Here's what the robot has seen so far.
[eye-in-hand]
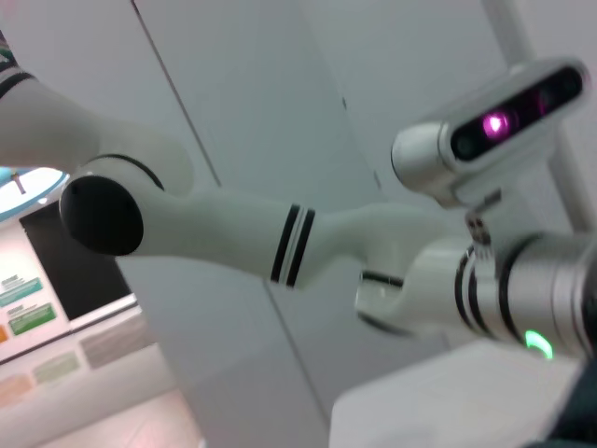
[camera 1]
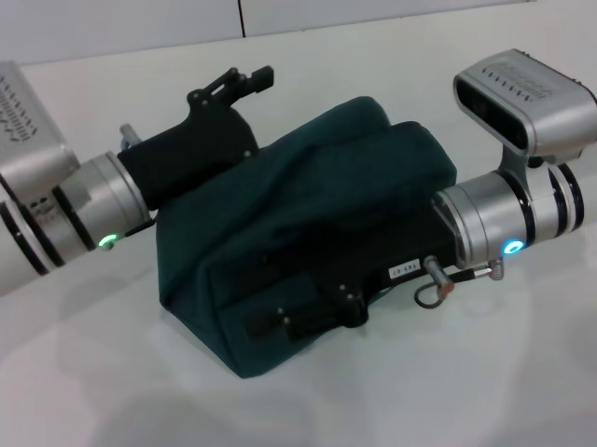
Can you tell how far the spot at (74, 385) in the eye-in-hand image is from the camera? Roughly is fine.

Roughly 8 ft

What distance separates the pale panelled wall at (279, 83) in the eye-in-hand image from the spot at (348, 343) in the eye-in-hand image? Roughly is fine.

Roughly 2 ft

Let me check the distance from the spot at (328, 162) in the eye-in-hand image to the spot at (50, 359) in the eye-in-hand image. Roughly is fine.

Roughly 6 ft

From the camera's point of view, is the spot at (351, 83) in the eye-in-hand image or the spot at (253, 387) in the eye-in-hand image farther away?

The spot at (253, 387) in the eye-in-hand image

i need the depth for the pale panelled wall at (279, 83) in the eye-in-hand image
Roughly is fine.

Roughly 4 ft

